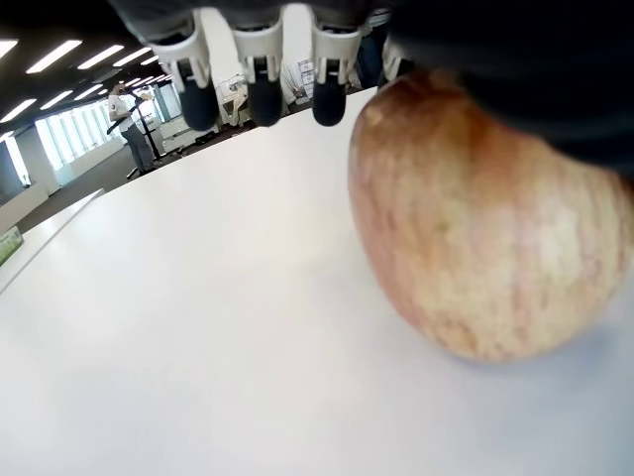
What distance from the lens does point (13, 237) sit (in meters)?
0.53

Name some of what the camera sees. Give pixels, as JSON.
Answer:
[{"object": "apple", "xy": [475, 227]}]
